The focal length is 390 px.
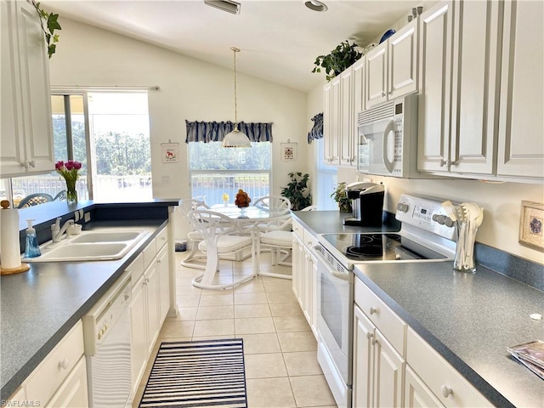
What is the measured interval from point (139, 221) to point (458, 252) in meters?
2.42

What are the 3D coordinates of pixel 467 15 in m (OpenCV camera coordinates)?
(0.73, -0.70, 1.45)

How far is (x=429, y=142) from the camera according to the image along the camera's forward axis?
1.77 m

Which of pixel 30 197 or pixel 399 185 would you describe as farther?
pixel 30 197

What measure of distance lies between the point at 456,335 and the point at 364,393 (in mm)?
779

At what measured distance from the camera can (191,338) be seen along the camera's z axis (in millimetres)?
3057

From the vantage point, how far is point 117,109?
5.85 meters

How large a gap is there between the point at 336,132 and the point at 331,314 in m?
1.65

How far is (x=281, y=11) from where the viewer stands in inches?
120

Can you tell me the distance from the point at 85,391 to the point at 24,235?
108 cm

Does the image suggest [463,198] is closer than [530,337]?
No

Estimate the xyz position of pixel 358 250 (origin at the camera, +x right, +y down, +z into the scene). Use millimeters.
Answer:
(471, 253, 2115)

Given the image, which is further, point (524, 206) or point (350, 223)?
point (350, 223)

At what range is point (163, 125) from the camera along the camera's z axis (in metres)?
5.74

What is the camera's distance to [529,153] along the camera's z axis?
44.8 inches

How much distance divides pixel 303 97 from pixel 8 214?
16.0ft

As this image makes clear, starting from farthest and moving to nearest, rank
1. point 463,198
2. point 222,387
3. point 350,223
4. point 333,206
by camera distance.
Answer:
point 333,206, point 350,223, point 222,387, point 463,198

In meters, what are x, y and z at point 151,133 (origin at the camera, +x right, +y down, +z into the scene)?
(-1.78, -1.04, 5.74)

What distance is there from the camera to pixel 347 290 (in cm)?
190

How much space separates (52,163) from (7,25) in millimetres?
686

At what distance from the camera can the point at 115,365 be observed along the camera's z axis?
172 centimetres

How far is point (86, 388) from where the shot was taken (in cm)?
141

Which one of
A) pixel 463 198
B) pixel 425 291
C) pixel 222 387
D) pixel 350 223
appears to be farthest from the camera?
pixel 350 223
